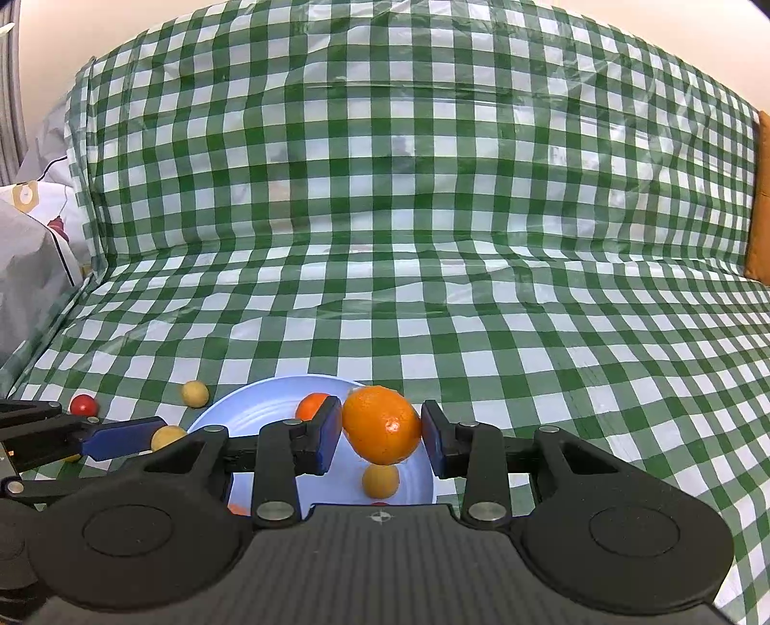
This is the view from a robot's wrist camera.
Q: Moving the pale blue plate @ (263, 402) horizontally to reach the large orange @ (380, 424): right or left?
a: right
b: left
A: a
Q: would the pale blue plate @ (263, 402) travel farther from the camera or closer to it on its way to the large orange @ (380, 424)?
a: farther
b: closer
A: b
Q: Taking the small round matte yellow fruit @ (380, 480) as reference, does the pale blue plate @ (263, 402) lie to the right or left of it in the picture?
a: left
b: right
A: a
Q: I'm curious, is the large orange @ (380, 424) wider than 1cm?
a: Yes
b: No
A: a
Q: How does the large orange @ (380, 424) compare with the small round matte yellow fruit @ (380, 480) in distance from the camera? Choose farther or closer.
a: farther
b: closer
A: b
